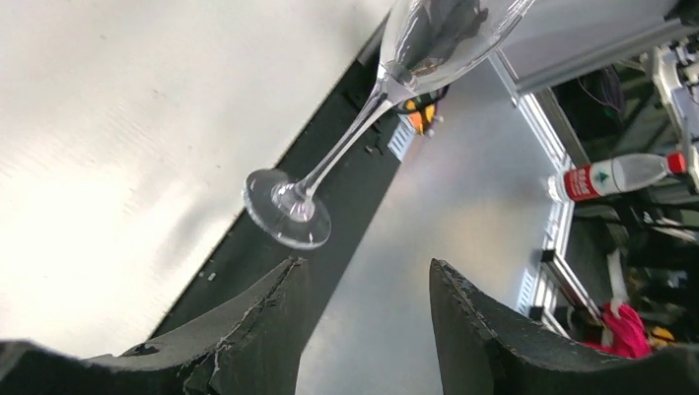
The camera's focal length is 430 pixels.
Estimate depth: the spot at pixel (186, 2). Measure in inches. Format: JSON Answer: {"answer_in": 15.9}
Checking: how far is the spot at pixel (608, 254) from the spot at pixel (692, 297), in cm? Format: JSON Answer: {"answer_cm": 68.5}
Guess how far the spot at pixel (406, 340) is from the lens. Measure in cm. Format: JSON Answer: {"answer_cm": 51.4}
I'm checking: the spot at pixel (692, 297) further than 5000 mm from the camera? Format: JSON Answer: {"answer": false}
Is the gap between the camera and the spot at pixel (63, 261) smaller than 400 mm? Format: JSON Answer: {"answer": true}
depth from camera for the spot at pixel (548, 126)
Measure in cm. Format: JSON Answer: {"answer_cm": 91.7}
